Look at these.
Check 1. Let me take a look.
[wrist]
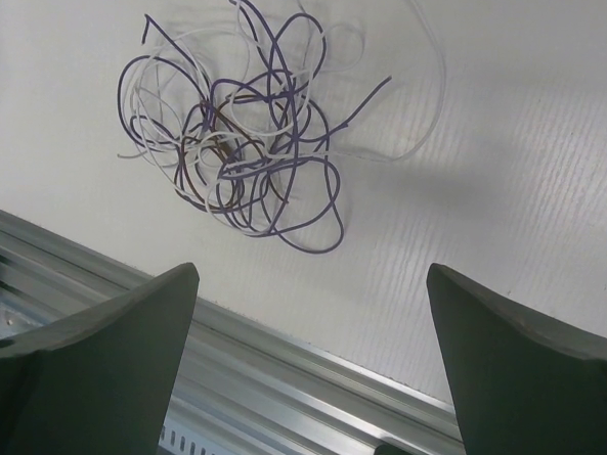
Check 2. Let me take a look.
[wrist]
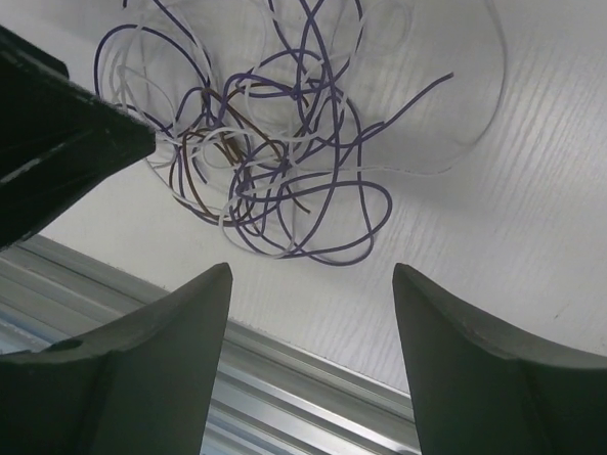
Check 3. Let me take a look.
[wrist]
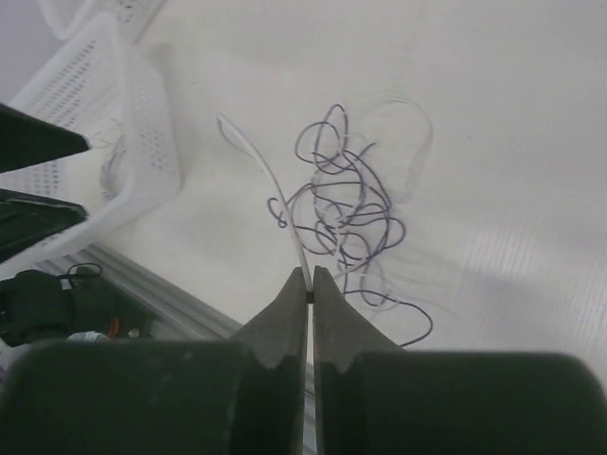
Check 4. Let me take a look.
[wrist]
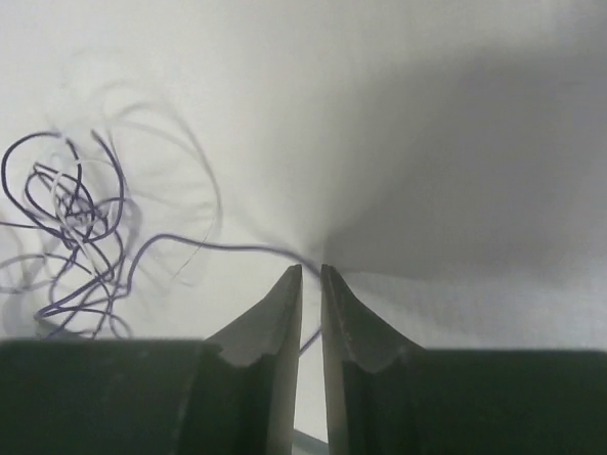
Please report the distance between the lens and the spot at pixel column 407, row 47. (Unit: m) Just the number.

0.100

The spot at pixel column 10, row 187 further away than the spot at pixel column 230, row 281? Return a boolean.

true

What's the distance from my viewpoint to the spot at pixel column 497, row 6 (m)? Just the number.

0.085

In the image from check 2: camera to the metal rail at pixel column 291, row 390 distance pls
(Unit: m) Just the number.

0.284

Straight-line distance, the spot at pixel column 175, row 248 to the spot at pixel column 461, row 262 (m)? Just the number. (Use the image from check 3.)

0.370

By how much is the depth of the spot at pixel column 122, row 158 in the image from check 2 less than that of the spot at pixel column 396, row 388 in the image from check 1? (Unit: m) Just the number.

0.103

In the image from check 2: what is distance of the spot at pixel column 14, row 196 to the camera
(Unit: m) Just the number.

0.136

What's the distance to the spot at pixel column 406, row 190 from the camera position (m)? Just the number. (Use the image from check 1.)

0.239

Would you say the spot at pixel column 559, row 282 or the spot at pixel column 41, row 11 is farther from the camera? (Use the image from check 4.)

spot at pixel column 41, row 11

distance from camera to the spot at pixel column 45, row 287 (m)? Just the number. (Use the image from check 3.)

0.505

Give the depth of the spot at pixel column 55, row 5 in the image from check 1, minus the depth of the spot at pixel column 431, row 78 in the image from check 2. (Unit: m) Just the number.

0.123

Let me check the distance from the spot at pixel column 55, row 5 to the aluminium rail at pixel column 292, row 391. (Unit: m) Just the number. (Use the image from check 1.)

0.350

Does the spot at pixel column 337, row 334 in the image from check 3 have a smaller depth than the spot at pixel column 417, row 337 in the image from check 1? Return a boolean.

true

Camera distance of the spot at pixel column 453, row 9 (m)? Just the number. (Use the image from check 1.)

0.210

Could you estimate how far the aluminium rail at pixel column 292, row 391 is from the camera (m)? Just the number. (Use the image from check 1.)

0.304

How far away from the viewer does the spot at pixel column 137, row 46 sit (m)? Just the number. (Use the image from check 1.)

0.292

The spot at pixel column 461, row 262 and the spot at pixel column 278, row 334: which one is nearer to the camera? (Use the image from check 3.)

spot at pixel column 278, row 334

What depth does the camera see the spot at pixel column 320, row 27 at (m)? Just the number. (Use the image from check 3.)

0.456

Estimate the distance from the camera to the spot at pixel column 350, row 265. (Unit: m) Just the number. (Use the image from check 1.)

0.263

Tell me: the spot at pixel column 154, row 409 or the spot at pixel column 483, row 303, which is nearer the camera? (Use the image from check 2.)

spot at pixel column 154, row 409

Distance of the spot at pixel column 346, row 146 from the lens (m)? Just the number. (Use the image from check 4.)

0.125

